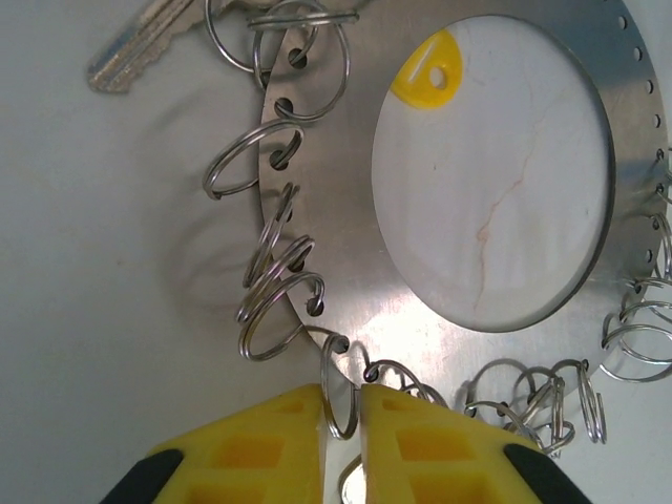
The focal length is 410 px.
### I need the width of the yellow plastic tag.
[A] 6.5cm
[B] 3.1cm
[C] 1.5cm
C

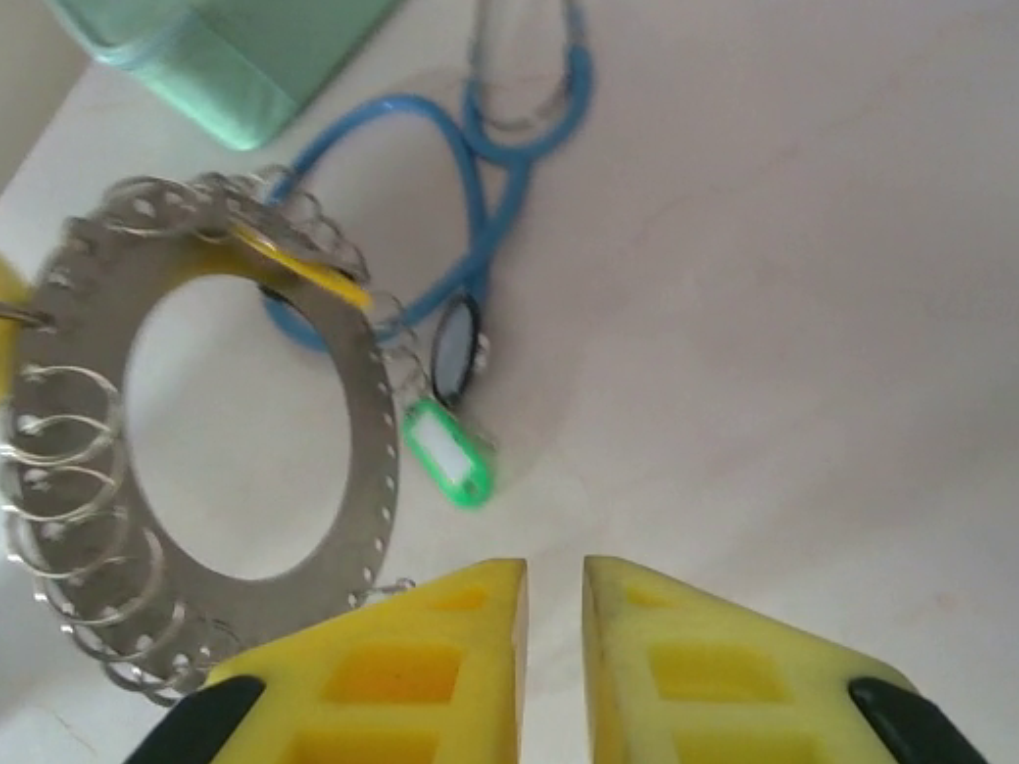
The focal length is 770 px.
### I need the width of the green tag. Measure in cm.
2.1cm

